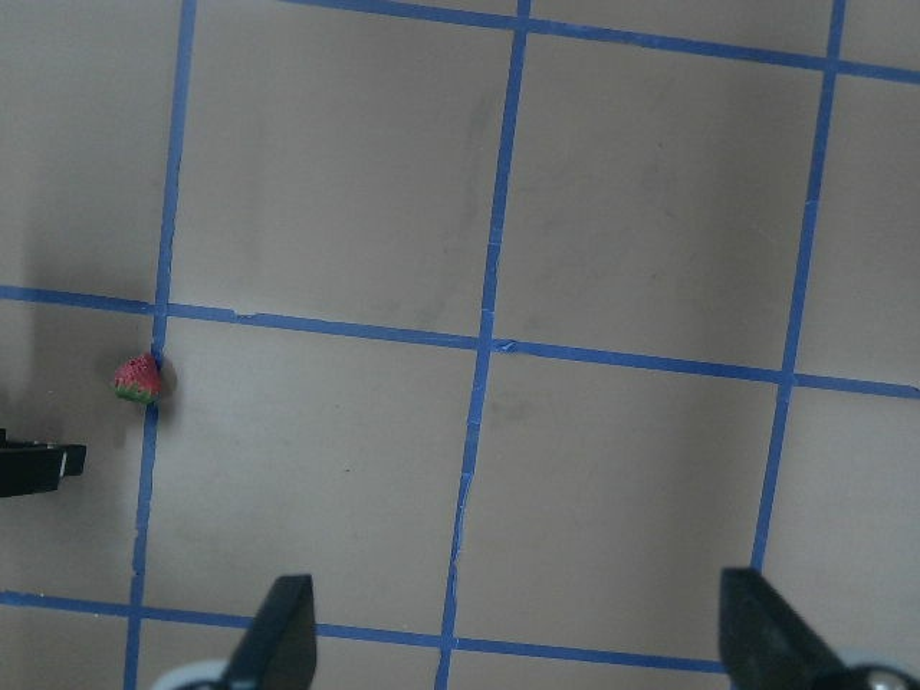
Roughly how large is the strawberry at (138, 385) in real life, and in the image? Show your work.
True size ≈ 3.3 cm
Edges: (130, 360), (144, 403)
Apparent size = √((144 − 130)² + (403 − 360)²) = 45 px
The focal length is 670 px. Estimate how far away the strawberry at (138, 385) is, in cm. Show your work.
Distance = focal length × true size / apparent size = 670 × 3.3 / 45 = 49.1 cm
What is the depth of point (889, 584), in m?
0.53
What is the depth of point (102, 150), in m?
0.49
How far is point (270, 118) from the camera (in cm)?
48.8
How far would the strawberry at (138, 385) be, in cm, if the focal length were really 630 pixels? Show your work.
Distance = focal length × true size / apparent size = 630 × 3.3 / 45 = 46.2 cm
